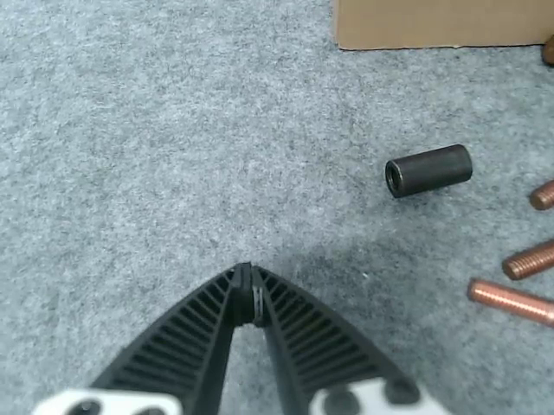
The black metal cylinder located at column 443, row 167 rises 1.7 centimeters from the work surface.
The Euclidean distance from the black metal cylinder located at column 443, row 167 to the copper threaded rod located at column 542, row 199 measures 4.6 centimeters.
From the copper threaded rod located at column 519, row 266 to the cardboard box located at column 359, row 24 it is 14.5 centimeters.
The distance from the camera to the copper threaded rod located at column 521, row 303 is 15.4 centimeters.
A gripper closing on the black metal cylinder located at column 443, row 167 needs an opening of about 1.6 centimeters.
